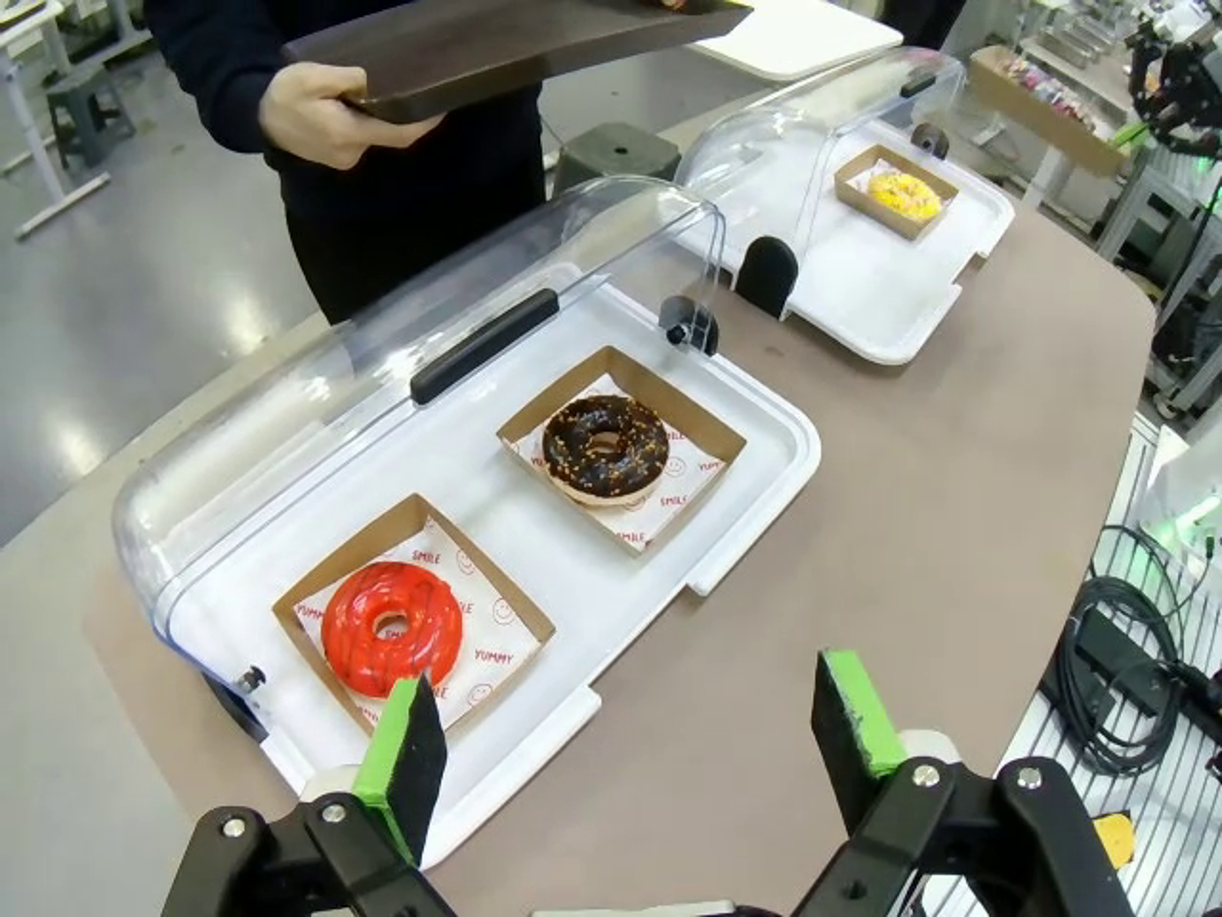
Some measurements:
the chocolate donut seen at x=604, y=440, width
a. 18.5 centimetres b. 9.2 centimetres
b.
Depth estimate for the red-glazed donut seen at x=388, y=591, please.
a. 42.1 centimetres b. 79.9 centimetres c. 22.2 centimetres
a.
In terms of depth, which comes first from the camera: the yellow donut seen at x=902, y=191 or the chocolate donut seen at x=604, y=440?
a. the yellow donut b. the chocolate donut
b.
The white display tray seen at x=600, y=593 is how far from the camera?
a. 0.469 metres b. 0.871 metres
a.
